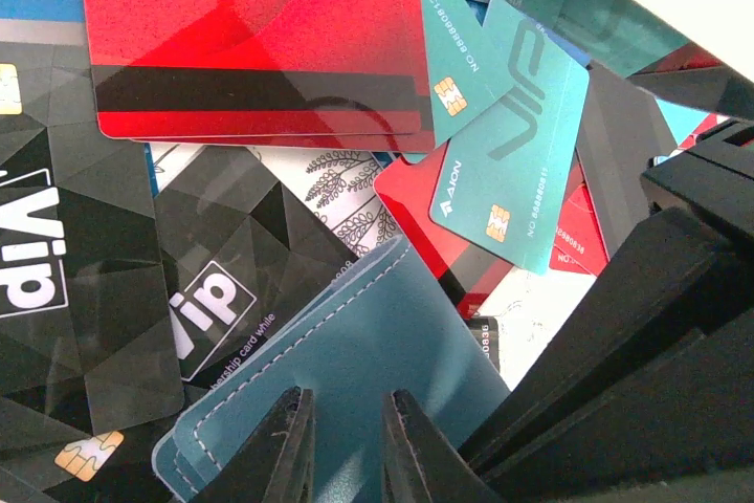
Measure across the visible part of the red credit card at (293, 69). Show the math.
Physical span ≈ 9.1 cm
Endpoints: (92, 69), (426, 69)
Apparent span = 426 − 92 = 334 px
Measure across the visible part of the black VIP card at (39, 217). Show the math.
Physical span ≈ 8.6 cm
Endpoints: (39, 43), (39, 449)
Apparent span = 449 − 43 = 406 px
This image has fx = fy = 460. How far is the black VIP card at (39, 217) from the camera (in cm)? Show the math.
Depth = focal length × physical span / apparent span = 460 × 8.6 / 406 = 9.7 cm
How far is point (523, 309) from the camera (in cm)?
15.6
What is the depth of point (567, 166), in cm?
16.7
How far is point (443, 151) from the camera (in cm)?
14.2
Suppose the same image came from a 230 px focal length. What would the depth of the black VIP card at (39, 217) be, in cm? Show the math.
Depth = focal length × physical span / apparent span = 230 × 8.6 / 406 = 4.9 cm
